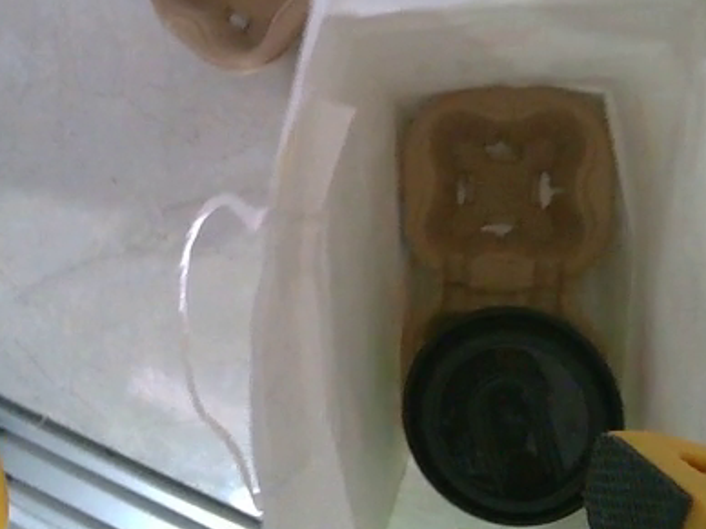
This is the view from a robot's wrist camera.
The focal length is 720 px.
Prompt: Tell me the sideways offset of the brown cardboard carrier relative to the end effector. (Unit: inches) Digits only. Use signs: + is right.
Response: 4.8

Prompt: How far forward of the tool tip is the brown cardboard carrier, along the tool axis, in inches? Digits only.
Response: 11.8

Prompt: What distance is the open white paper bag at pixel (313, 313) from the robot's fingertips, in inches? Digits only.
Response: 5.0

Prompt: What is the depth gap between the gripper fingertips and the takeout coffee, along the approach direction only, in inches? Digits only.
Response: 6.0

